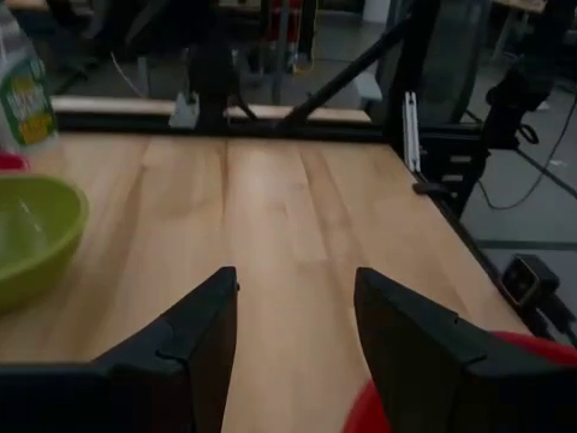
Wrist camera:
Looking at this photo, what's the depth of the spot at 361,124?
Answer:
84.9 centimetres
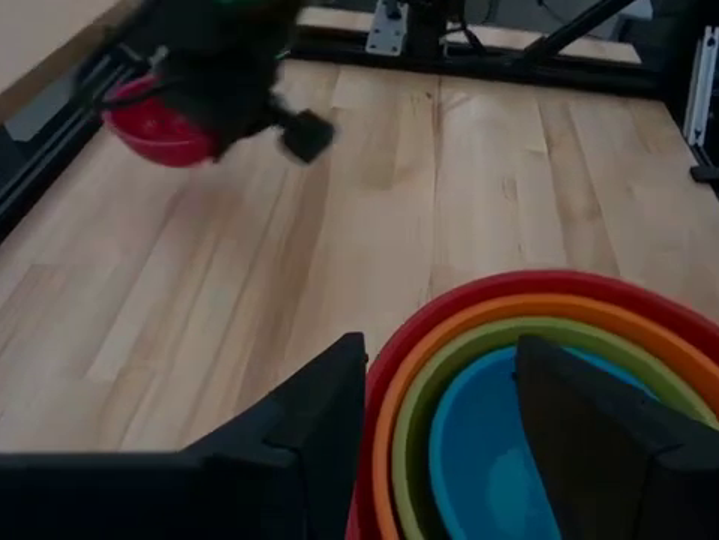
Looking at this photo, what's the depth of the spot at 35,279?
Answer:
43.8 centimetres
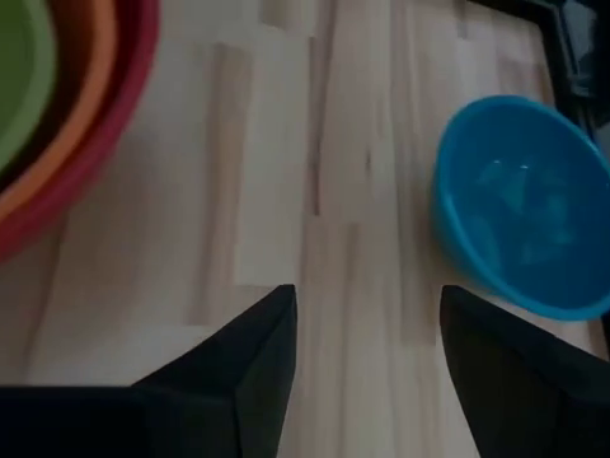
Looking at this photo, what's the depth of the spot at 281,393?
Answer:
8.8 centimetres
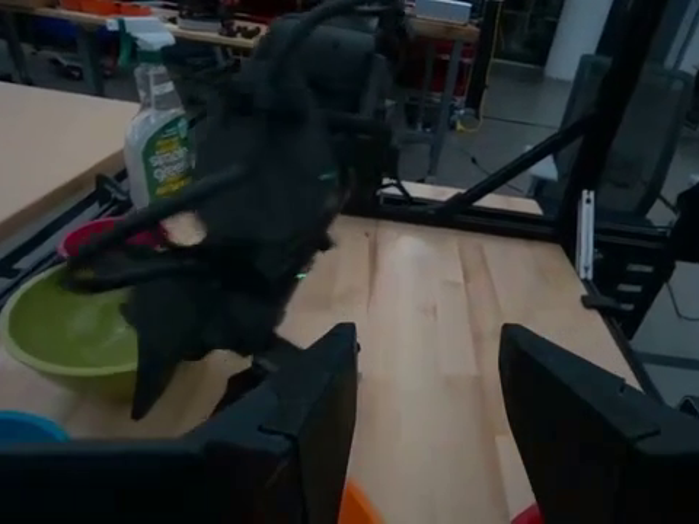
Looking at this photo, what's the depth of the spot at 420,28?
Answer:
257.8 centimetres
